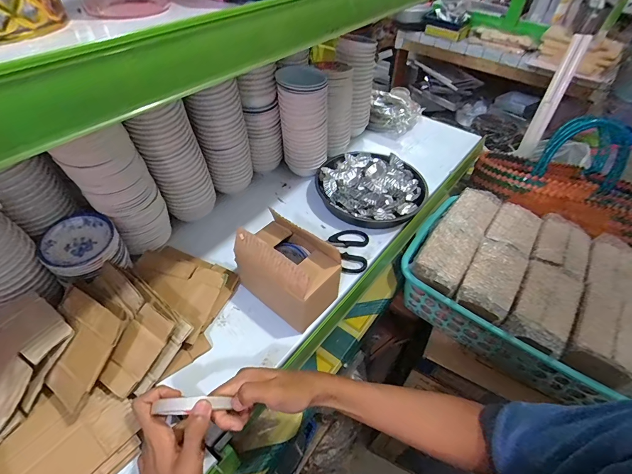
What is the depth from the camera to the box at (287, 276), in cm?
46.4
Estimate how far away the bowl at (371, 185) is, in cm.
64.9
